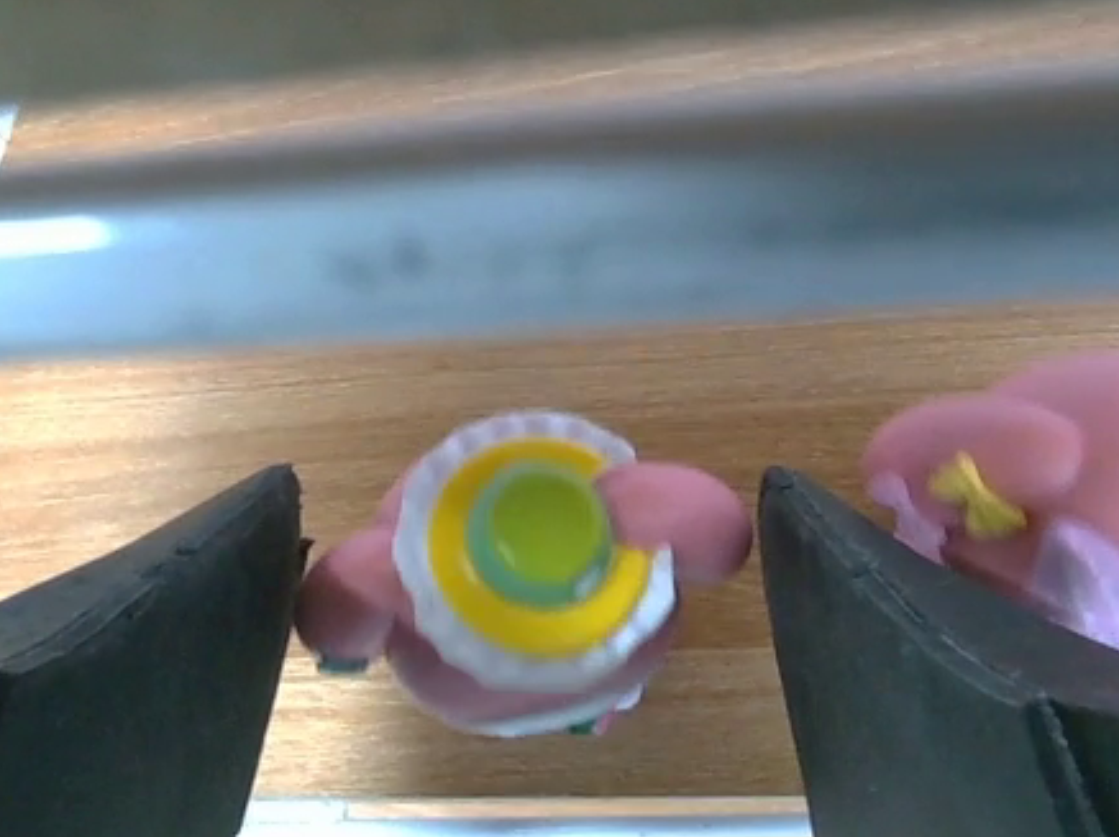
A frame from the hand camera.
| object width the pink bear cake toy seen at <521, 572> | 1.6 in. |
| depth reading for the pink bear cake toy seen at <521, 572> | 4.5 in. |
